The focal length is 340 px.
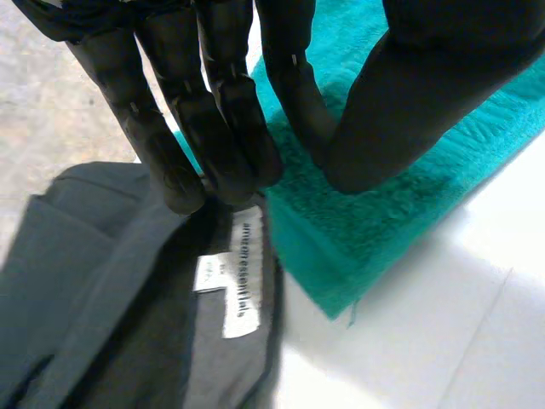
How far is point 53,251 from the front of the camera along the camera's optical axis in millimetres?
199

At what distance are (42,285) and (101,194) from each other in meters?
0.063

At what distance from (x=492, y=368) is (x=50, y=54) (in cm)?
58.2

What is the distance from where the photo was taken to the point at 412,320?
114mm

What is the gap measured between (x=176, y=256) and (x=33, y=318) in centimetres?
9.5

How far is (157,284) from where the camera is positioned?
0.161 m

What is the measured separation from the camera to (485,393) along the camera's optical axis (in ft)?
0.313

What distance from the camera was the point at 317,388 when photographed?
11.4 cm

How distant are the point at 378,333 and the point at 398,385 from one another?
0.017m

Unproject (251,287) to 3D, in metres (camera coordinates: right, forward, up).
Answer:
(-0.010, 0.154, -0.037)

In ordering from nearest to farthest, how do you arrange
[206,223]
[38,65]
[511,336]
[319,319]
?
1. [511,336]
2. [319,319]
3. [206,223]
4. [38,65]

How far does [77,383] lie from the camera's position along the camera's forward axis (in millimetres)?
137

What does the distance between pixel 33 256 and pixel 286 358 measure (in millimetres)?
175

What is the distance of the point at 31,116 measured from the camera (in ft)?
1.519

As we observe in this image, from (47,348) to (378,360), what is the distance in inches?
6.58

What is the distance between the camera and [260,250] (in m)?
0.168

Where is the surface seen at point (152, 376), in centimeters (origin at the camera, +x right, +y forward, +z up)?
(-5.1, 14.0, -7.1)

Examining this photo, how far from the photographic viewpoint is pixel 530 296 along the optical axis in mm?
102

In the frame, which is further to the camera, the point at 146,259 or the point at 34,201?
the point at 34,201

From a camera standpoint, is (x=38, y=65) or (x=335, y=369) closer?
(x=335, y=369)

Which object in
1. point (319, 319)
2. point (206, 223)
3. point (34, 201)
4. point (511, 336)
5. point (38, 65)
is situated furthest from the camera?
point (38, 65)

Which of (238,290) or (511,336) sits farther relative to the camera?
(238,290)

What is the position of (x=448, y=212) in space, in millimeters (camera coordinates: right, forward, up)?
(67, 128, -2)
